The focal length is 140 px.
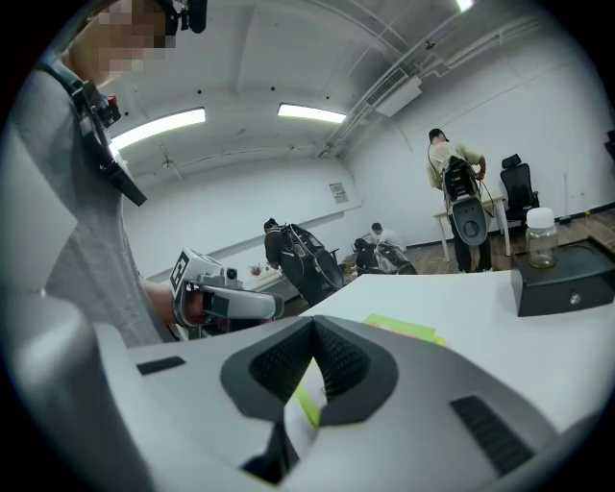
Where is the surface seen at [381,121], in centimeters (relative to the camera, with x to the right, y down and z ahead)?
(153.3, -279.1, 248.5)

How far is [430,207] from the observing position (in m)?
2.400

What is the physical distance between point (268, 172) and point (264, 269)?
203.1 centimetres

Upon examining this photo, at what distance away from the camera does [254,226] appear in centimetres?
261.1

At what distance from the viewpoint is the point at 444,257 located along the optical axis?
1903 mm

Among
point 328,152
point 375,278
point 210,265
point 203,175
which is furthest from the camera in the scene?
point 328,152

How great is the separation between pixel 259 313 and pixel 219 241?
2.714 meters

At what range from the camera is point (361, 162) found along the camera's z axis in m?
3.365

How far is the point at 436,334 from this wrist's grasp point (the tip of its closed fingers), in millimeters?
310

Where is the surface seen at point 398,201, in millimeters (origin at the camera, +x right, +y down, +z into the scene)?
(1951, -1008, 2953)

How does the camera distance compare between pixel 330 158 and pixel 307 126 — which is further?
pixel 330 158

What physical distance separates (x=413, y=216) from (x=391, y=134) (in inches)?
74.15

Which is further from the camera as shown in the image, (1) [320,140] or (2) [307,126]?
(1) [320,140]

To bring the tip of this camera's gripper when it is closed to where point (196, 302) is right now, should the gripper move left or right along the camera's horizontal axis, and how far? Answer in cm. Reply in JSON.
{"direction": "left", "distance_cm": 14.2}

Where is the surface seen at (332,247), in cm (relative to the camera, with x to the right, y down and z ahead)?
(44.0, 4.8, 329.3)

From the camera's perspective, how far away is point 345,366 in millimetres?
76

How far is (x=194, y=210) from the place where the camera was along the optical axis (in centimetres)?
215.5

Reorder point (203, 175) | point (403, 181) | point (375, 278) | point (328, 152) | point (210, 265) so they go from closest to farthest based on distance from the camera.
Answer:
point (210, 265), point (375, 278), point (203, 175), point (403, 181), point (328, 152)

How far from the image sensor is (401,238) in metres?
2.780

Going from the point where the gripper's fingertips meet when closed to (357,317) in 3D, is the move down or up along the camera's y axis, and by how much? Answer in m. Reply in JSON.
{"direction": "down", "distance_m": 0.170}

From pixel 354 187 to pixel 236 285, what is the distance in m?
4.197

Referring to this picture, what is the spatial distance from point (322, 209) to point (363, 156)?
71.34 inches

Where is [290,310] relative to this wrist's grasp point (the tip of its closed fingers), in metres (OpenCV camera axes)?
(-0.389, 1.121, 2.337)

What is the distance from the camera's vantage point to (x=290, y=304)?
2.713 meters

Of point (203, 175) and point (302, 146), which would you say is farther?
point (302, 146)

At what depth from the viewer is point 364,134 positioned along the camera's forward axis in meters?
2.936

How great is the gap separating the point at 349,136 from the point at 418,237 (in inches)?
118.32
